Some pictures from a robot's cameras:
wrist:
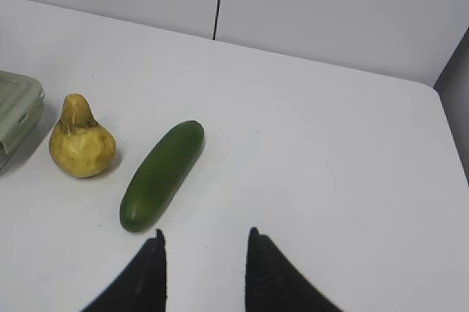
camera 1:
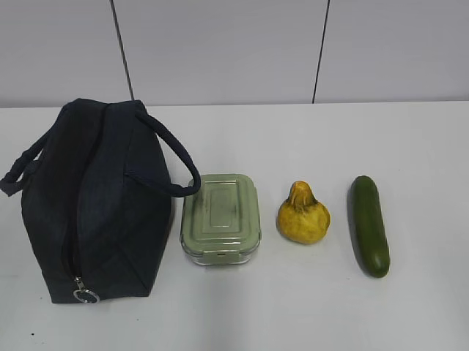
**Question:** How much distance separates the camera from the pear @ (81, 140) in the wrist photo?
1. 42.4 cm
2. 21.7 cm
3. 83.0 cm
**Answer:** 1.

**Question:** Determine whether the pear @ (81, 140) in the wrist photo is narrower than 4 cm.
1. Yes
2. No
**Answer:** 2.

